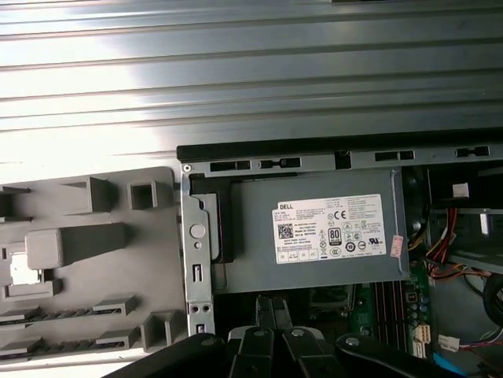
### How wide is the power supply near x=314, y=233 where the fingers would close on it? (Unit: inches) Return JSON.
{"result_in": 3.2}

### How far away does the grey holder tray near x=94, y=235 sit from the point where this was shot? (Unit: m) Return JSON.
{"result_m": 0.293}

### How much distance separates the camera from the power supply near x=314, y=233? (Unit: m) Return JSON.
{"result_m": 0.217}

